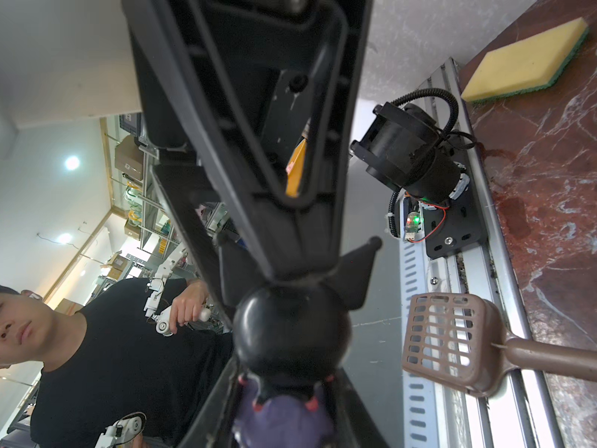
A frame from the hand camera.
Question: The point at 580,285 and the point at 567,112: how much farther off is the second one, in cm? Answer in a sentence.
Answer: From the camera, the point at 567,112 is more distant than the point at 580,285 by 7.2 cm.

Question: Depth difference? the point at 133,388 vs. the point at 461,16. Use cm. Use a full sentence.
Answer: The distance from the camera to the point at 133,388 minus the distance to the point at 461,16 comes out to 16.2 cm.

Question: What's the depth of the point at 506,336 in this frame, in cm? Answer in a sentence.
Answer: From the lens, the point at 506,336 is about 24.4 cm away.

Question: What is the depth value of the point at 372,383, in cm? Answer in a sentence.
Answer: The z-distance from the camera to the point at 372,383 is 34.0 cm.

